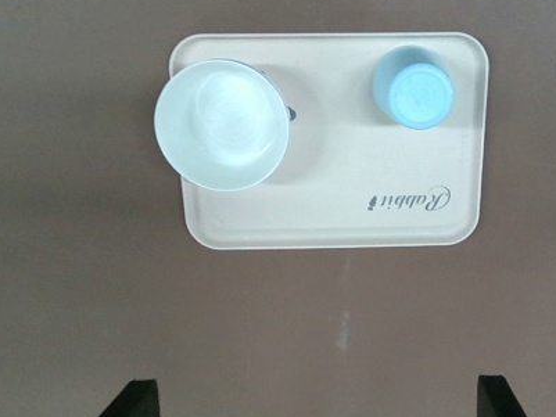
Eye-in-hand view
| gripper tip distance to the tray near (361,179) | 40.1 cm |
